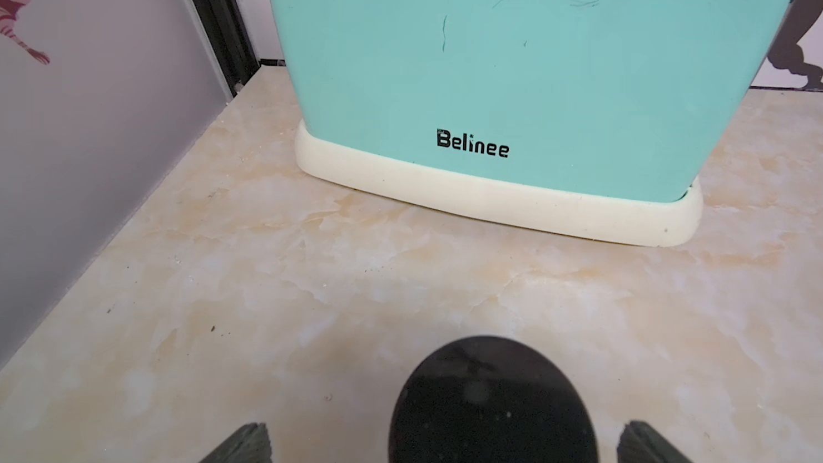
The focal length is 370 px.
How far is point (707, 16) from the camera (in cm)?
14.6
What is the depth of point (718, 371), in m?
0.191
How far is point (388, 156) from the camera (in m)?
0.235
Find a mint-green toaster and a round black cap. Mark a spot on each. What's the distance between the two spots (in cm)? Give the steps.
Mint-green toaster: at (508, 59), depth: about 17.4 cm
Round black cap: at (491, 452), depth: about 7.3 cm
Difference in the image plane: about 11.8 cm
Depth difference = 17.4 - 7.3 = 10.1 cm
Total distance = sqrt(difference in the image plane^2 + depth difference^2) = sqrt(11.8^2 + 10.1^2) = 15.5 cm
